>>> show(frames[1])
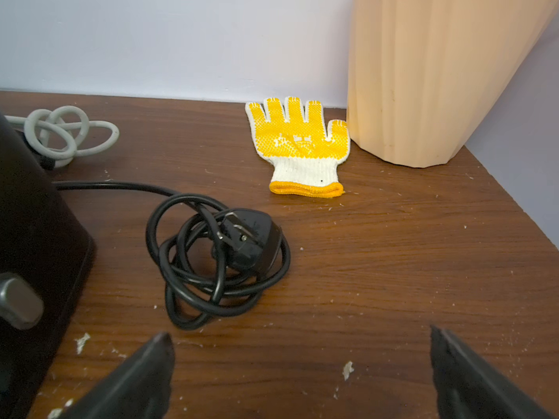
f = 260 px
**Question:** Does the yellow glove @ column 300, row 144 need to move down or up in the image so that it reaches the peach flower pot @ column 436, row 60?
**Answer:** up

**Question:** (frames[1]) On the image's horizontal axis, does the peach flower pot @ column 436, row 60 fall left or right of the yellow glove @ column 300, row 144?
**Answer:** right

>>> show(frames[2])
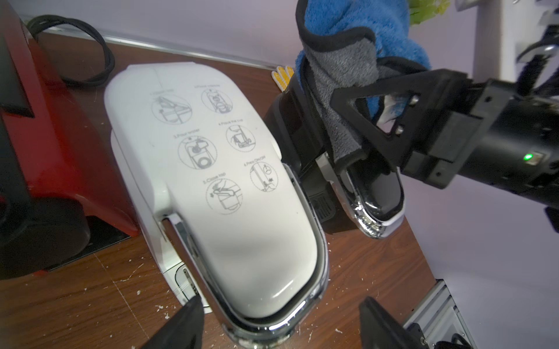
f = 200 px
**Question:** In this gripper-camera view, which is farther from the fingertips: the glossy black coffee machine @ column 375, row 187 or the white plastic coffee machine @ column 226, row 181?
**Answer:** the glossy black coffee machine

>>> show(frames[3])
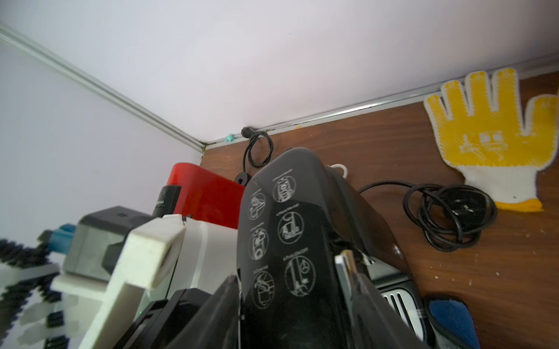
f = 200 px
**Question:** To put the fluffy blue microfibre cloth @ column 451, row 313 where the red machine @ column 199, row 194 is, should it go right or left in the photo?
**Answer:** left

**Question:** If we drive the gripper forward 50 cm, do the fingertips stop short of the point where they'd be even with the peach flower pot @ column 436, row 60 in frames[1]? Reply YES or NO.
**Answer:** NO

